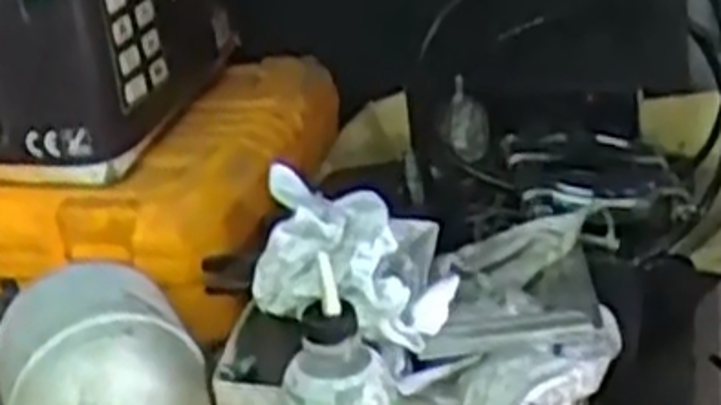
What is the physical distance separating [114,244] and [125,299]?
0.093 m

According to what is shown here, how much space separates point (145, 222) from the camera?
784 mm

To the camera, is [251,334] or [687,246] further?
[687,246]

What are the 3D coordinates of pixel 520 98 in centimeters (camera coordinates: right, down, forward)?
(13.0, -8.5, 98.1)

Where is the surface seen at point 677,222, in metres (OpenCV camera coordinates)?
(0.222, 0.014, 0.857)

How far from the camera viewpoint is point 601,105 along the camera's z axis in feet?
3.316

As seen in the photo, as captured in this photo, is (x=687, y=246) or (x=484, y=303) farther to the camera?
(x=687, y=246)

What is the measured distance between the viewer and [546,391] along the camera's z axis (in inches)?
25.54

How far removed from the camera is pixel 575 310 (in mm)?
703

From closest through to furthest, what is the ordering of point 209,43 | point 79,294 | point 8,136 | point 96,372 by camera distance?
point 96,372, point 79,294, point 8,136, point 209,43

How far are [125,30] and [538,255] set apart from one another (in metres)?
0.313

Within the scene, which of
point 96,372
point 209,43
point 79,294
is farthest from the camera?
point 209,43

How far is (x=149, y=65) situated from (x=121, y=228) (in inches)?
4.77

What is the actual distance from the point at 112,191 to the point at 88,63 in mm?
89

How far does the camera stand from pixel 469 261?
0.768 m

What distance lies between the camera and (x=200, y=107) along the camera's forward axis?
0.906 meters

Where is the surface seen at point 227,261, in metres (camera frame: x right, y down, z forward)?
(-0.087, 0.038, 0.786)

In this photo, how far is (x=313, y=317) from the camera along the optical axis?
63.3 centimetres

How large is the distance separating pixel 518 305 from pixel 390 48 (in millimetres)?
281

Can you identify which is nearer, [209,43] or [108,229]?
[108,229]

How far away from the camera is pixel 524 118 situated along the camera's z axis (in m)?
0.962

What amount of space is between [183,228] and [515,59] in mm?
305

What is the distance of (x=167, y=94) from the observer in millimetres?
867
